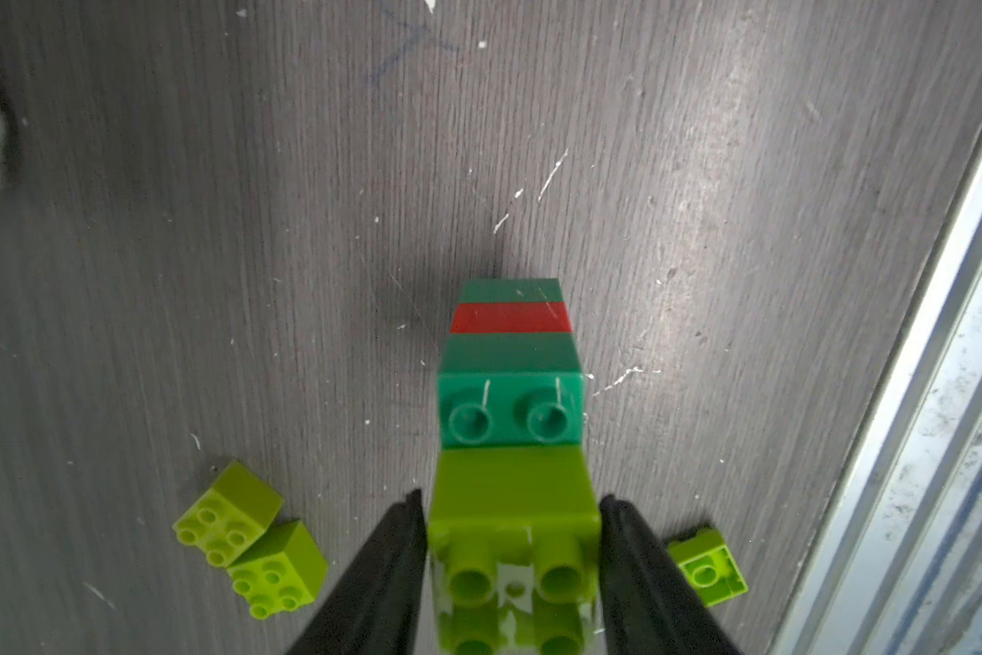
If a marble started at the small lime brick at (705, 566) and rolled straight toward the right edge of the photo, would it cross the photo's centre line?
no
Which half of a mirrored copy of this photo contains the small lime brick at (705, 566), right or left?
left
